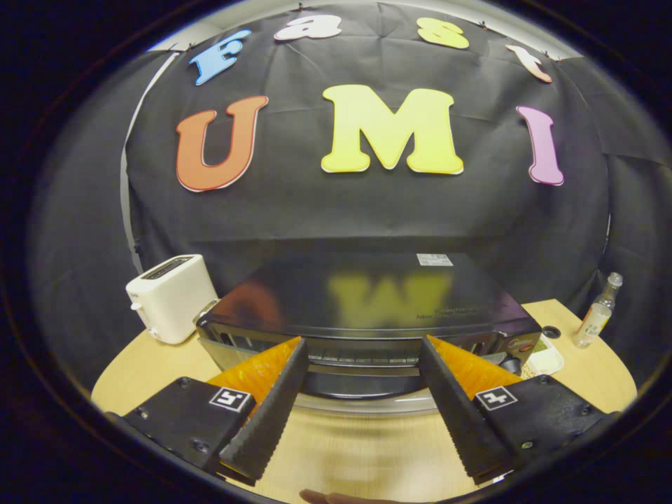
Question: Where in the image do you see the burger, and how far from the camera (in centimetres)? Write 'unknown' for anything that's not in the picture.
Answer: unknown

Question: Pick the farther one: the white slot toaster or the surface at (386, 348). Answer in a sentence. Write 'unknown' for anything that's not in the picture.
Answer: The farther one is the white slot toaster.

